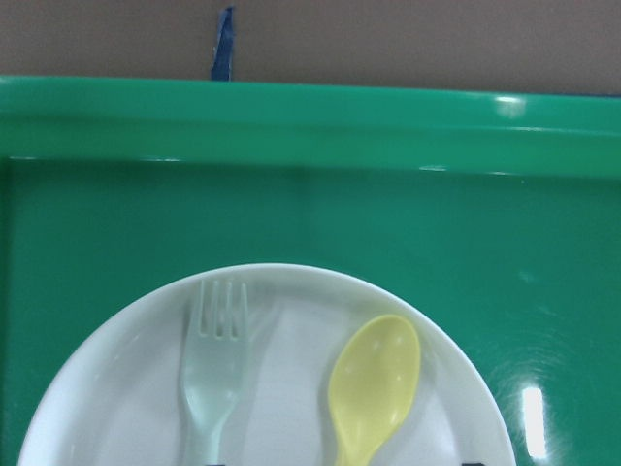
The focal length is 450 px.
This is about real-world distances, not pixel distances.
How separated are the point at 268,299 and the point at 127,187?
72 millimetres

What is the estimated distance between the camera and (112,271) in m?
0.181

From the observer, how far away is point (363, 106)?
0.502ft

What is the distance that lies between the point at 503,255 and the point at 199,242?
0.126m

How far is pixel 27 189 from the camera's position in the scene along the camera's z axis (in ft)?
0.588

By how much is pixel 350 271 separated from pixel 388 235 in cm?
2.2

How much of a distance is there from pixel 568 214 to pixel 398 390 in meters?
0.103

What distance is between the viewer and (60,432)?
165 mm

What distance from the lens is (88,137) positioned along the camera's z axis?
16.3 centimetres

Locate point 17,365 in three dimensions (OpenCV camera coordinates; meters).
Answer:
(-0.117, 0.052, 0.179)

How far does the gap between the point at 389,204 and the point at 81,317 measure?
0.436 feet

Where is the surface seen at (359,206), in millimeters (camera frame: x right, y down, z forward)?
(20, -12, 186)

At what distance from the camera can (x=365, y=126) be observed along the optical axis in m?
0.154

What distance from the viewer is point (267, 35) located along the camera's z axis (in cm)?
18.6

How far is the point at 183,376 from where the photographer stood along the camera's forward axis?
0.174 metres

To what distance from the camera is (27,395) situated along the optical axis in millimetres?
179

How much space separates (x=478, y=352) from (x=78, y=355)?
15.7cm

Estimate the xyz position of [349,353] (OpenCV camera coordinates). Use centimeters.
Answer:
(1.5, 4.6, 17.7)
